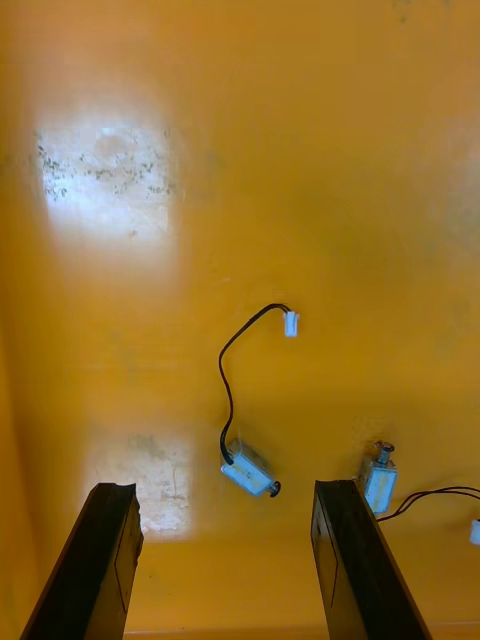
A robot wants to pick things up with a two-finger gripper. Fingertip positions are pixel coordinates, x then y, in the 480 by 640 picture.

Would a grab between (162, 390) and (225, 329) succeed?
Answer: No

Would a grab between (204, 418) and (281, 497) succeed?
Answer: No

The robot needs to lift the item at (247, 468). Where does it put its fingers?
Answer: [[218, 493], [278, 440]]

